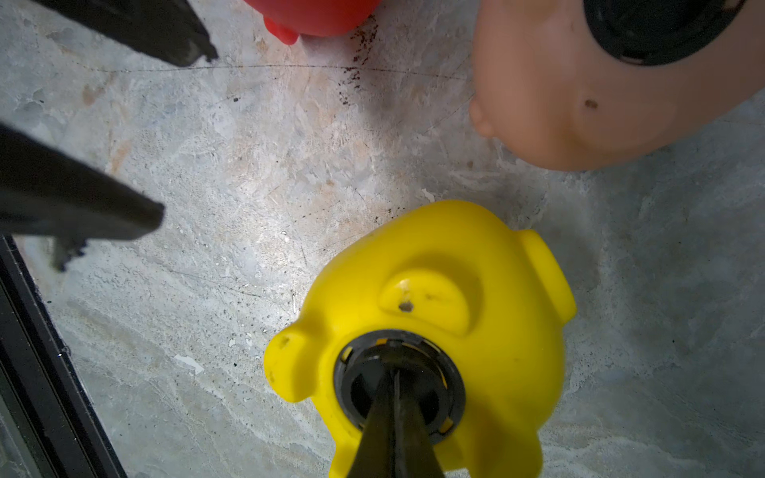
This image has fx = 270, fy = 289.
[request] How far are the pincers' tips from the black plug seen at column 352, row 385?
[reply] 1.4 cm
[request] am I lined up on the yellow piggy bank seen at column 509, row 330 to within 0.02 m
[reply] no
